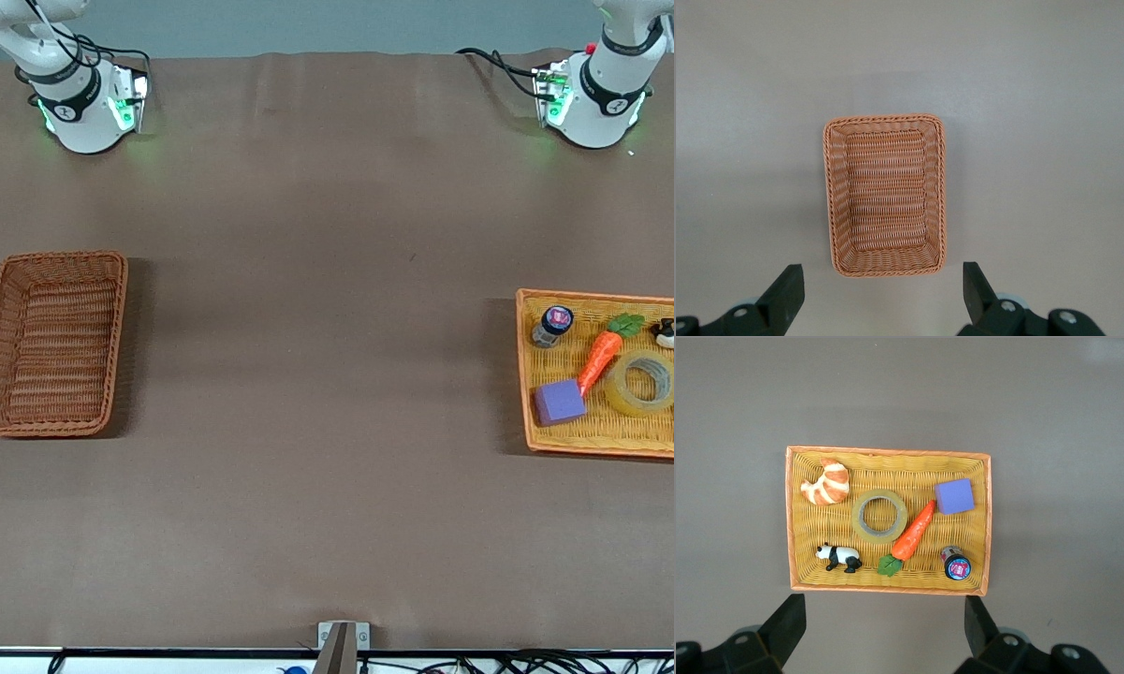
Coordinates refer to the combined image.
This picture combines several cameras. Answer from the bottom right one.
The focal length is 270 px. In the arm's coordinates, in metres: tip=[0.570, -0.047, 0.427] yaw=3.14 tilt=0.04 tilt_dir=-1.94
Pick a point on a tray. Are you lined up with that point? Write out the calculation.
Tray: at (886, 451)
Going straight down, the gripper lands at: (894, 530)
Gap right in the picture ≈ -0.011 m
Gap up in the picture ≈ 0.155 m
Picture right, in the arm's axes = (cos(yaw), sin(yaw)) = (cos(3.14), sin(3.14)) = (-1.000, 0.002)
Picture up, in the arm's axes = (-sin(yaw), cos(yaw)) = (-0.002, -1.000)
Move = gap right * picture right + gap up * picture up = -0.011 * (-1.000, 0.002) + 0.155 * (-0.002, -1.000) = (0.011, -0.155) m
Goal = tip + move = (0.570, -0.047) + (0.011, -0.155) = (0.581, -0.202) m
Length of the move = sqrt(0.011^2 + (-0.155)^2) = 0.155 m
Lined up (within 0.02 m)? 0.155 >= 0.02, so no
